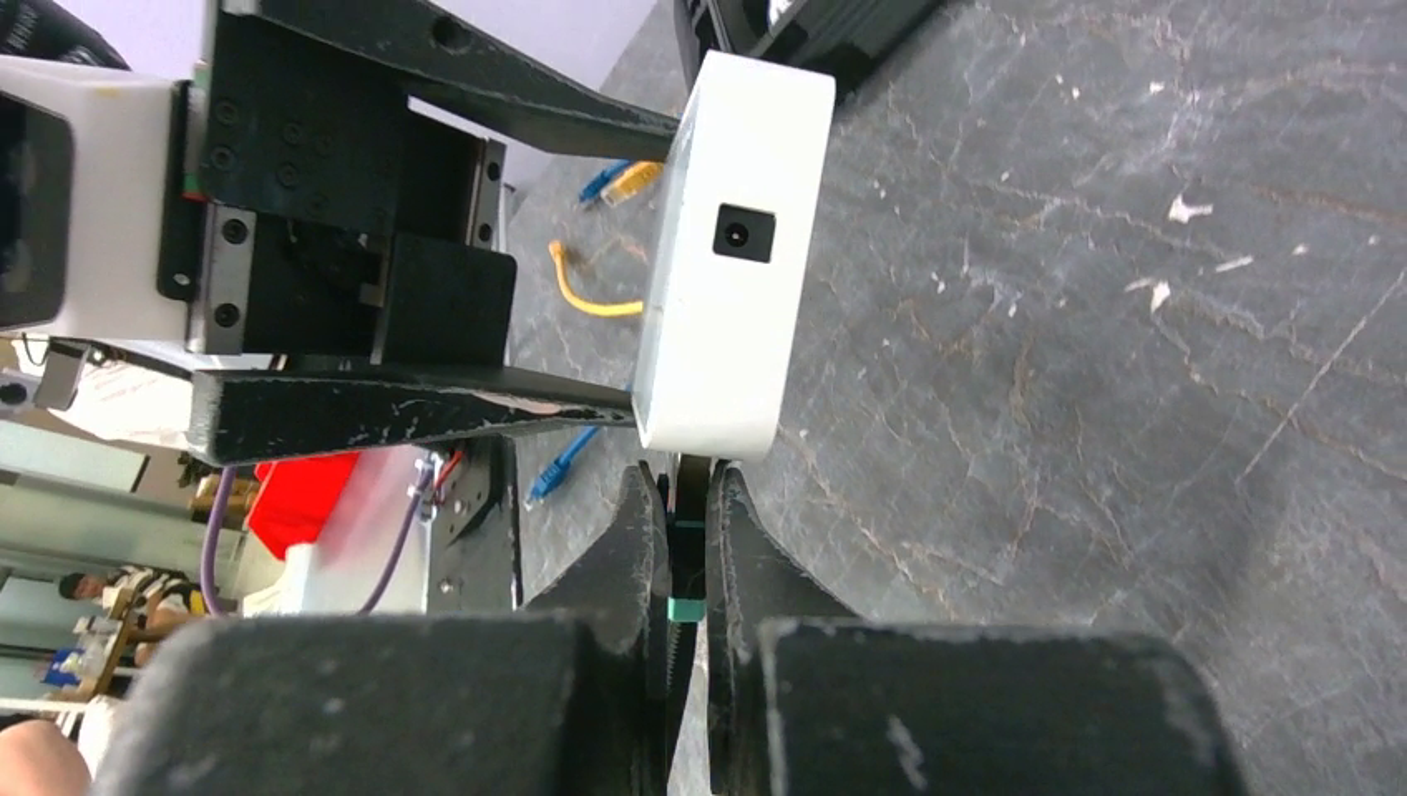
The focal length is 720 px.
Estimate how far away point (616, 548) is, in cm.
9.8
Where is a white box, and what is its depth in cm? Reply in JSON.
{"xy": [745, 165], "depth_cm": 11.8}
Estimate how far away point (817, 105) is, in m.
0.118
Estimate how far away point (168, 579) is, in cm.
428.8
